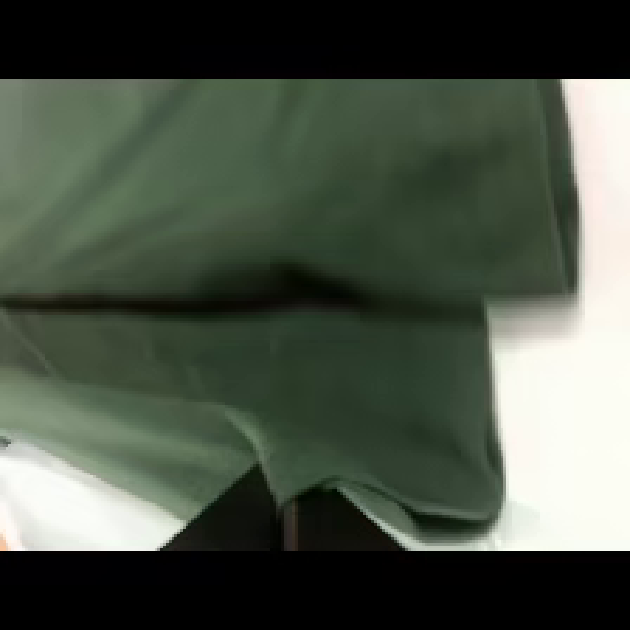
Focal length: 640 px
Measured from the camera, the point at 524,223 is 198 mm away.
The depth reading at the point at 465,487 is 239 mm.
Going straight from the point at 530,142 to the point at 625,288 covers 51 mm.
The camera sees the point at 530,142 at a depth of 190 mm.
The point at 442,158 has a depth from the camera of 208 mm.
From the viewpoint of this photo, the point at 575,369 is 200 mm away.
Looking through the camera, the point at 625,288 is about 185 mm away.
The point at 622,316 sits 187 mm from the camera.
